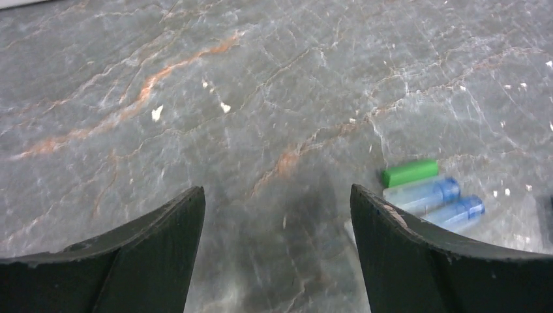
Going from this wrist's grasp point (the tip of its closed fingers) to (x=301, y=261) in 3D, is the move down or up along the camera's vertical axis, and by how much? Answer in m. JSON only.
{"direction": "down", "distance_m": 0.041}

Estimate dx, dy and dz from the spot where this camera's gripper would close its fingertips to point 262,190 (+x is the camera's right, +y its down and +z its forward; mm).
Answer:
(-9, 2, 26)

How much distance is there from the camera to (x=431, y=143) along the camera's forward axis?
0.588 feet

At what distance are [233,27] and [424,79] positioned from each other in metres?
0.143

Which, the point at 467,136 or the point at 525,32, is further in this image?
the point at 525,32

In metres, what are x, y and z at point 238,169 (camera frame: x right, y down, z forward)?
(-0.027, 0.007, 0.180)

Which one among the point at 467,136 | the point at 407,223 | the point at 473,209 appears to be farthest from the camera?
the point at 467,136

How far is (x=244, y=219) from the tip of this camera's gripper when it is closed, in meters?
0.035

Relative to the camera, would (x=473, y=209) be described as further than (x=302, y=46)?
No

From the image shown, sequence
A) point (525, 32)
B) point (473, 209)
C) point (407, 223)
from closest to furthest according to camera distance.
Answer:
1. point (407, 223)
2. point (473, 209)
3. point (525, 32)

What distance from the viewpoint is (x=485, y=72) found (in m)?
0.192

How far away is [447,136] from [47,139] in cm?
26.6

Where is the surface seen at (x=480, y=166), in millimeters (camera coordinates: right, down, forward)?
(124, 6, 174)

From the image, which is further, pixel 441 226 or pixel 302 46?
pixel 302 46

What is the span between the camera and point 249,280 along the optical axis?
0.527 feet

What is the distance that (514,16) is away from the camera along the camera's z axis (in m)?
0.204

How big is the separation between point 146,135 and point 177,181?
0.040m

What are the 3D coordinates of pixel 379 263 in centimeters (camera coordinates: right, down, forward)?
(3.8, 4.1, 10.9)

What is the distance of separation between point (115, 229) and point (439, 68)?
0.212 m

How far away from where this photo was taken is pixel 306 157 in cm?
18.0

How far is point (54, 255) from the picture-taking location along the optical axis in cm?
6.6

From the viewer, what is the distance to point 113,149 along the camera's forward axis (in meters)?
0.187

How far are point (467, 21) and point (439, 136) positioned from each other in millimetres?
96

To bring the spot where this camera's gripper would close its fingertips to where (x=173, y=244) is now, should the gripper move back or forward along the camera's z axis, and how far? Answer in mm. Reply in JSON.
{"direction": "back", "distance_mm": 44}

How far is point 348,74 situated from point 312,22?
0.051 m

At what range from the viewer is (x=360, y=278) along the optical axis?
15.9 centimetres

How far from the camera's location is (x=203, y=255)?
16.5 cm
